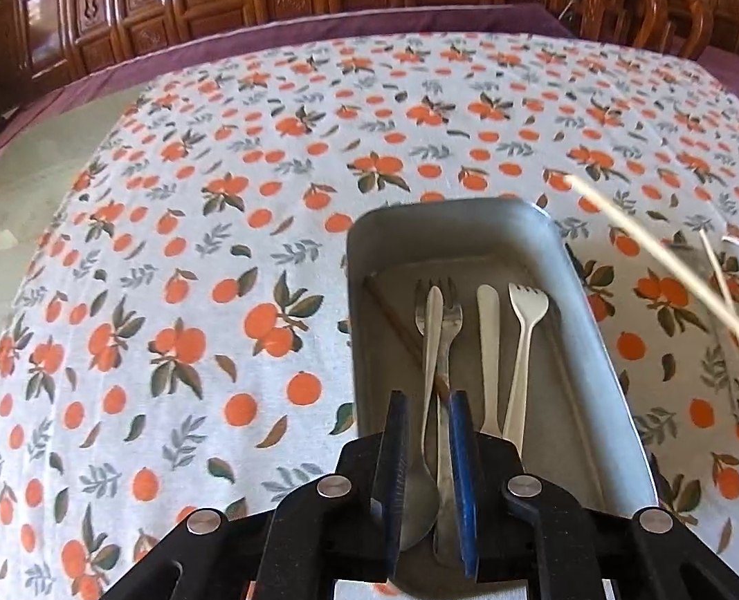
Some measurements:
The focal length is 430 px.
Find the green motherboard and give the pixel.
The camera can't see the green motherboard from here.

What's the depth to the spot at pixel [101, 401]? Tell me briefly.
Looks like 25.1 cm.

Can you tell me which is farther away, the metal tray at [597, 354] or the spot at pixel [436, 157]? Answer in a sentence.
The spot at pixel [436, 157] sits farther back.

